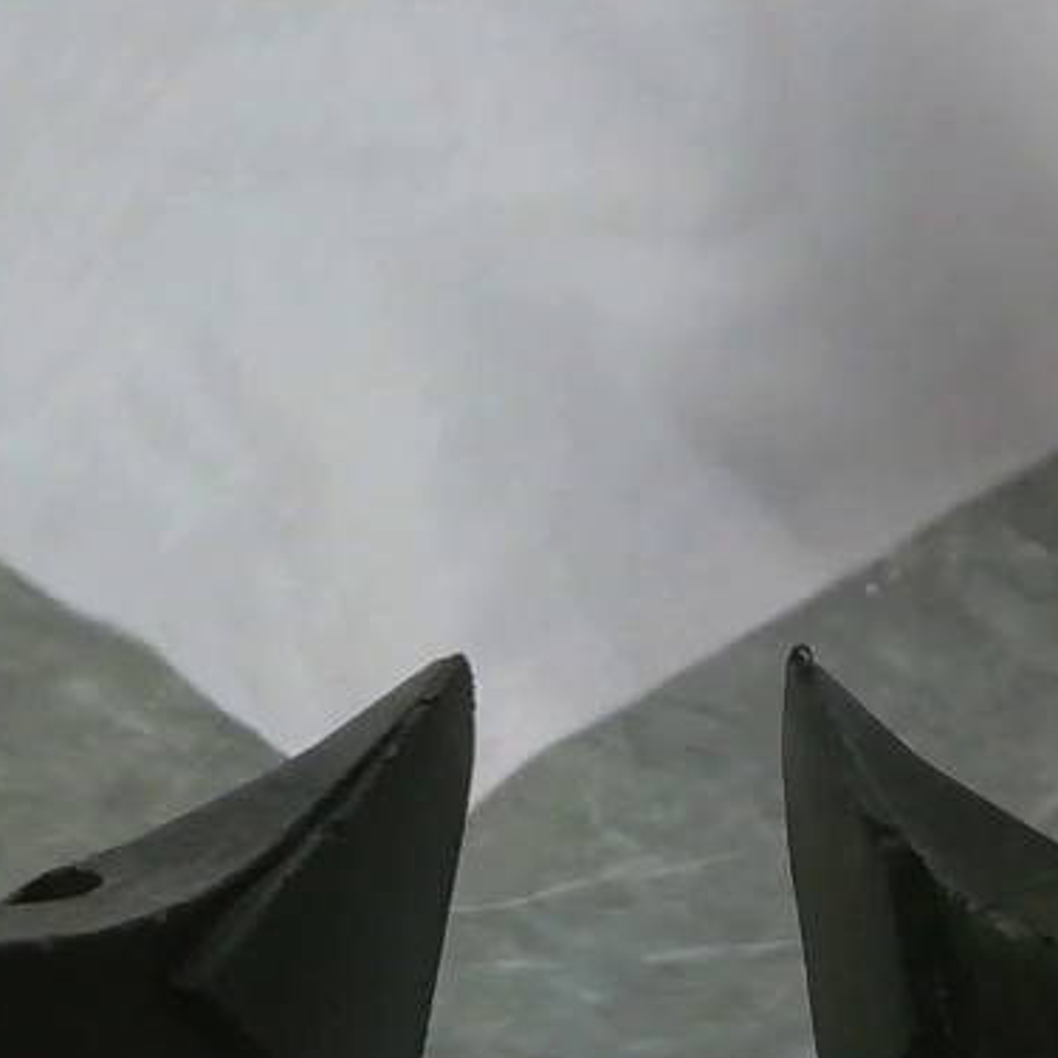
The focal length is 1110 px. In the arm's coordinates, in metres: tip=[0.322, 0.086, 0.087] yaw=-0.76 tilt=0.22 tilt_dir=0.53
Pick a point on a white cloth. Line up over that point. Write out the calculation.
White cloth: at (368, 272)
Where the gripper would land: (613, 386)
Offset right in the picture ~ -0.043 m
Offset up in the picture ~ 0.025 m
Picture right, in the arm's axes = (cos(yaw), sin(yaw)) = (cos(-0.76), sin(-0.76)) = (0.725, -0.689)
Picture up, in the arm's axes = (-sin(yaw), cos(yaw)) = (0.689, 0.725)
Move = offset right * picture right + offset up * picture up = -0.043 * (0.725, -0.689) + 0.025 * (0.689, 0.725) = (-0.014, 0.048) m
New position = tip + move = (0.322, 0.086) + (-0.014, 0.048) = (0.308, 0.134) m
Distance to move = sqrt((-0.014)**2 + 0.048**2) = 0.050 m
Lined up to begin with (within 0.02 m)? 0.050 >= 0.02, so no
